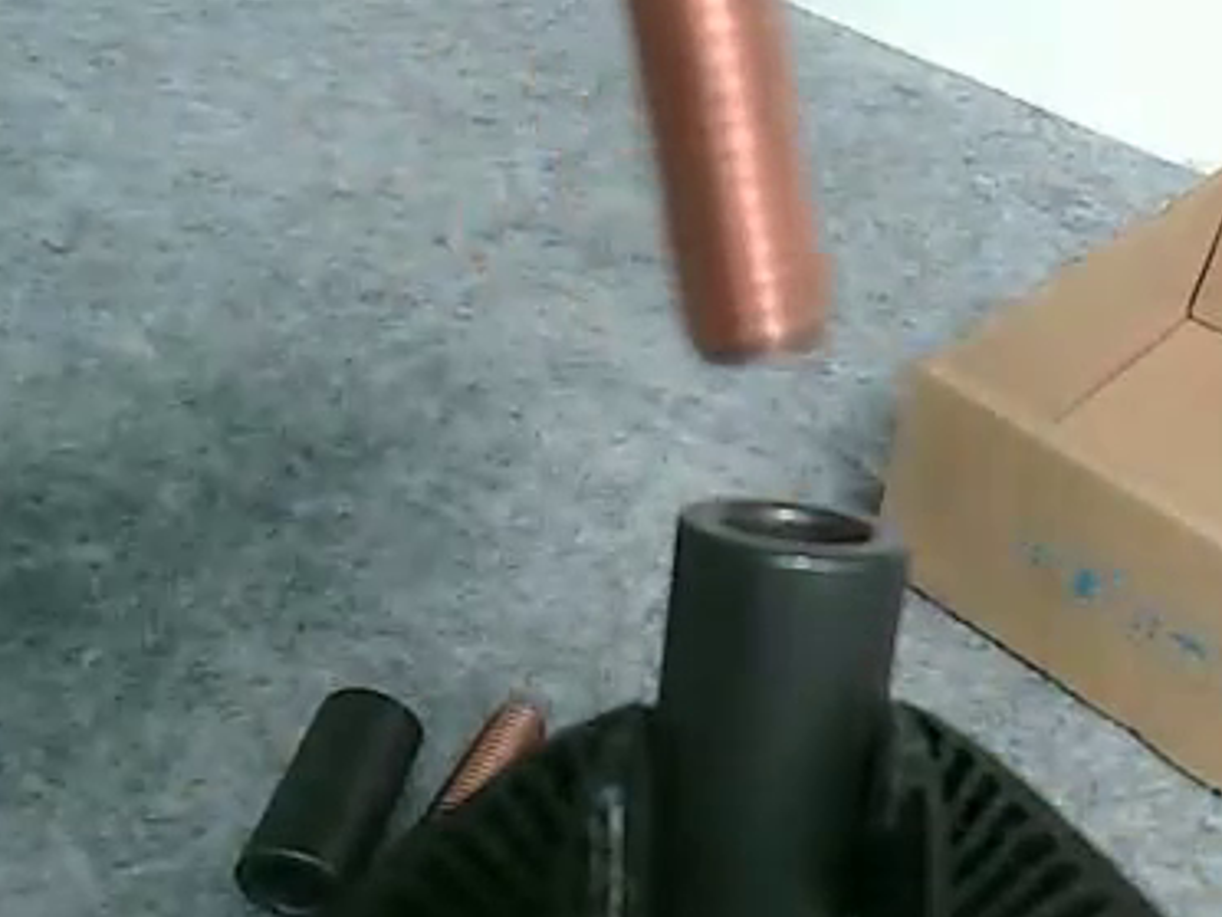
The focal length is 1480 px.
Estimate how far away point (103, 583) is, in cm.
27.1
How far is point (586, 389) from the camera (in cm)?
33.8
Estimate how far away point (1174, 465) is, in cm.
34.8
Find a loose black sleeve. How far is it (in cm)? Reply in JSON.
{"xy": [330, 800], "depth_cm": 22.8}
